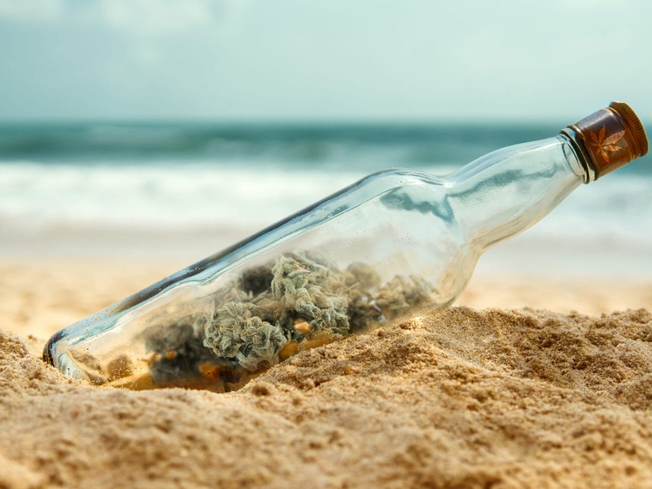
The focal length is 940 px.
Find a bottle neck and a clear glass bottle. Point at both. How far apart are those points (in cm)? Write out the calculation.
Bottle neck: pixel (514, 187), depth ≈ 43.1 cm
Clear glass bottle: pixel (336, 264), depth ≈ 42.7 cm
Gap across the image ≈ 8.9 cm
Depth gap = 43.1 − 42.7 = 0.4 cm
Distance = √(gap across the image² + depth gap²) = √(8.9² + 0.4²) = 8.9 cm
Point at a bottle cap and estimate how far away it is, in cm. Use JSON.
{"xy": [611, 138], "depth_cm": 42.2}
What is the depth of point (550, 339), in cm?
44.0
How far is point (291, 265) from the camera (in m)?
0.426
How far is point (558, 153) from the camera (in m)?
0.433
